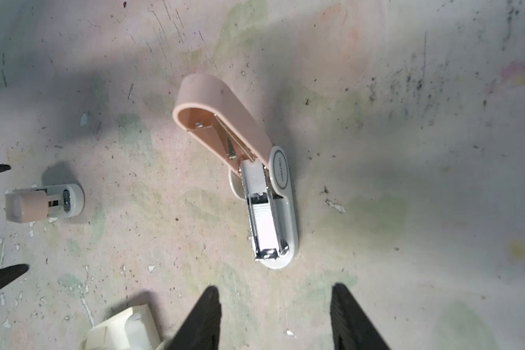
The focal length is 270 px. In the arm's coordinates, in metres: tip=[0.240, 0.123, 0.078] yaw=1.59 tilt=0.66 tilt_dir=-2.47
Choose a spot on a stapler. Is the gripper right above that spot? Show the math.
Stapler: pixel (268, 194)
Where the gripper would land: (318, 244)
Offset right in the image ≈ -0.022 m
Offset up in the image ≈ 0.027 m
Image right, in the arm's axes = (cos(yaw), sin(yaw)) = (cos(1.59), sin(1.59)) = (-0.019, 1.000)
Image up, in the arm's axes = (-sin(yaw), cos(yaw)) = (-1.000, -0.019)
Move = offset right × image right + offset up × image up = -0.022 × (-0.019, 1.000) + 0.027 × (-1.000, -0.019) = (-0.027, -0.023) m
Target = tip + move = (0.240, 0.123) + (-0.027, -0.023) = (0.213, 0.100) m
Distance to move = √((-0.027)² + (-0.023)²) = 0.035 m
Lined up (within 0.02 m)? 0.035 ≥ 0.02, so no
